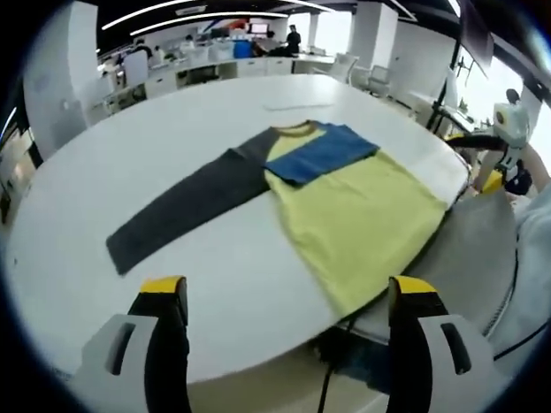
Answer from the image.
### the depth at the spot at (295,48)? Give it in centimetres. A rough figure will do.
337

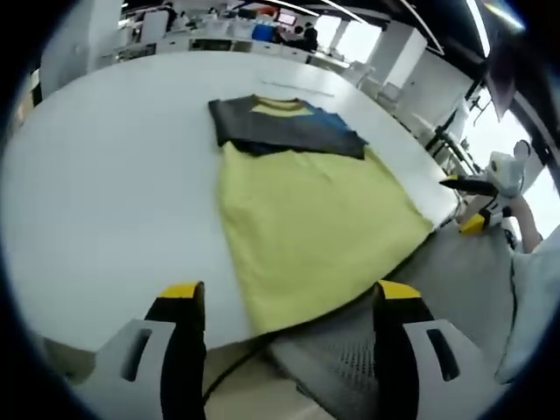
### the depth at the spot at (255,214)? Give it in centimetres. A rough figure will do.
20

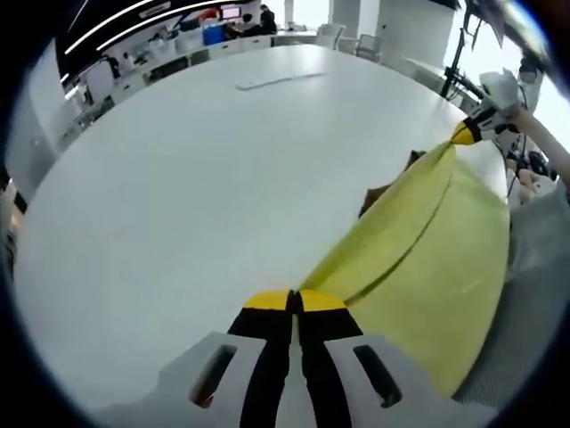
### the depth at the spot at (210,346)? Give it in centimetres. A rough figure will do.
5

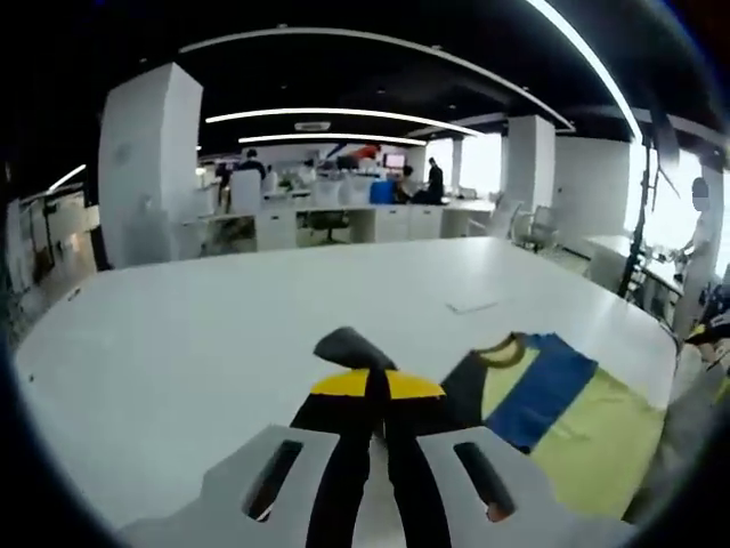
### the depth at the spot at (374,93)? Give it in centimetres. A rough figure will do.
354

